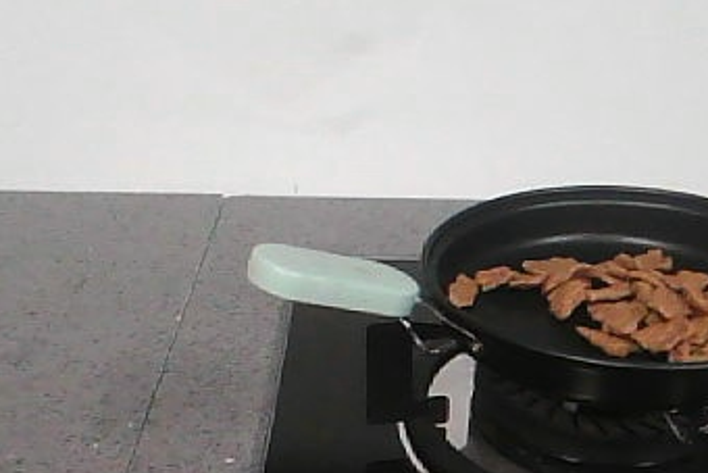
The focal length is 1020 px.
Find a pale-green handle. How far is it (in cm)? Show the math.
Location: (292, 274)
Edge pixels: (248, 265), (418, 296)
Size in the image = sqrt((418 - 248)^2 + (296 - 265)^2) = 173 px
Real size ≈ 6.2 cm
Depth = focal length * real size / size in the image = 1020 * 6.2 / 173 = 36.6 cm
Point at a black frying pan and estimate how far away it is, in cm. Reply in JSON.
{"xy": [592, 223], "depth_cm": 48.2}
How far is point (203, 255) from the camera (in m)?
0.624
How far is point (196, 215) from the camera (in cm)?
67.0
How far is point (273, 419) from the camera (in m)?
0.475
